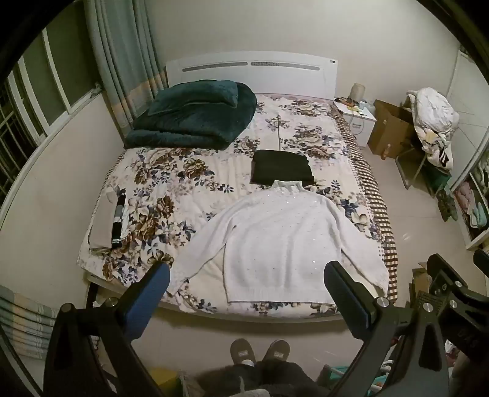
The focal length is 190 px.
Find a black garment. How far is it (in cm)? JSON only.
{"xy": [270, 165], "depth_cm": 92.4}
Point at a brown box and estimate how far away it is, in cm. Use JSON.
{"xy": [394, 129], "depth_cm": 138.4}
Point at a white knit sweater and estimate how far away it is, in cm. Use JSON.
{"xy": [281, 234], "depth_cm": 74.4}
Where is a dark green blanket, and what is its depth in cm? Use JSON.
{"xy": [206, 126], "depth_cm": 102.2}
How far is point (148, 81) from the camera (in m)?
1.35
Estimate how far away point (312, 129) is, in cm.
121.1
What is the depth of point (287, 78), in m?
1.52
